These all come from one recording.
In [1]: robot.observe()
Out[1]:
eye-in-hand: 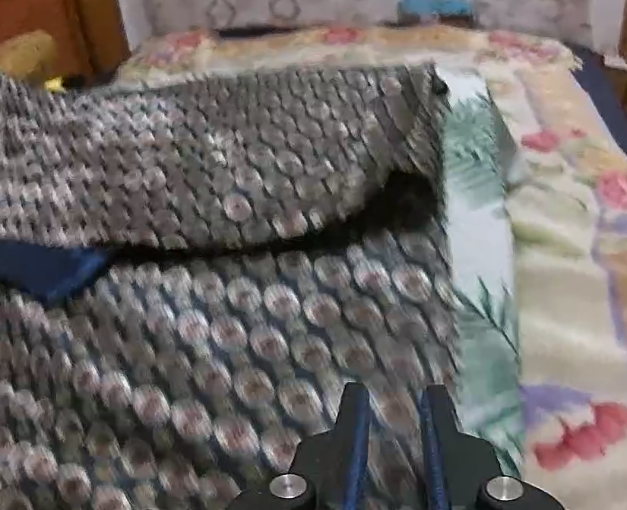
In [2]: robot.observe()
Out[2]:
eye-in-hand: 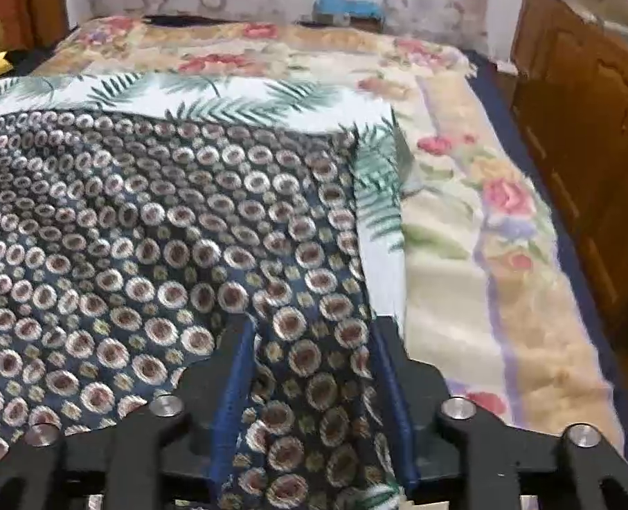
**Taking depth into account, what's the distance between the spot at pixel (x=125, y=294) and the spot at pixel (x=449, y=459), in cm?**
They're about 19.2 cm apart.

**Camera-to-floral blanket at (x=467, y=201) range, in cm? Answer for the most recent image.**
Approximately 71.7 cm.

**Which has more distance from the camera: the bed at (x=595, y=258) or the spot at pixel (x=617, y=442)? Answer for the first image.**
The bed at (x=595, y=258) is deeper.

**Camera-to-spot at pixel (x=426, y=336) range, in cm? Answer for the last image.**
51.0 cm from the camera.

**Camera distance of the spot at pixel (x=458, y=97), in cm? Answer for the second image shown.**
104.6 cm from the camera.

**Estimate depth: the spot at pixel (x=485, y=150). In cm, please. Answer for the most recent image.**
That's 86.0 cm.

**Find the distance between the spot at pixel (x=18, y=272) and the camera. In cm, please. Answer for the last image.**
About 21.4 cm.

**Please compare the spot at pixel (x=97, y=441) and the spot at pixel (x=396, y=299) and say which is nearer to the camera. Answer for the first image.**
The spot at pixel (x=97, y=441), by the look of it.

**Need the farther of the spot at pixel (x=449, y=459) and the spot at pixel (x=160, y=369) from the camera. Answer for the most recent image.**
That's the spot at pixel (x=160, y=369).

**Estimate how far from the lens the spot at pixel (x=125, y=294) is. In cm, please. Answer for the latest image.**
It's about 21.4 cm away.

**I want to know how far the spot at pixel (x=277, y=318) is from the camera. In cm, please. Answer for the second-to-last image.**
Roughly 20.2 cm.

